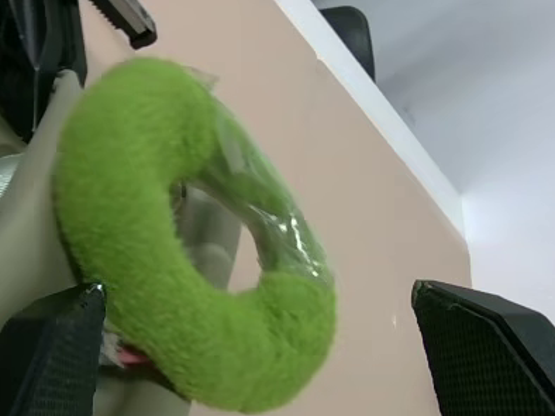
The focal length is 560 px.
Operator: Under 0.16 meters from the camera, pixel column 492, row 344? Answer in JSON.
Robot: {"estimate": true}
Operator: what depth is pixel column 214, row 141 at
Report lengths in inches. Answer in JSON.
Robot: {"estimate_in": 4.9}
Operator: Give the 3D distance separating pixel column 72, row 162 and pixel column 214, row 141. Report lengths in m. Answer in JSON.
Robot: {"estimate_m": 0.032}
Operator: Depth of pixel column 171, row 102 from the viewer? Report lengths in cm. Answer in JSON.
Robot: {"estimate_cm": 11.7}
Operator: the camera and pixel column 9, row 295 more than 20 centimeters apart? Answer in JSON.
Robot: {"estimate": false}
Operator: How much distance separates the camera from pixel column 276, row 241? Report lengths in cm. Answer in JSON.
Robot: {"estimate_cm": 13.0}
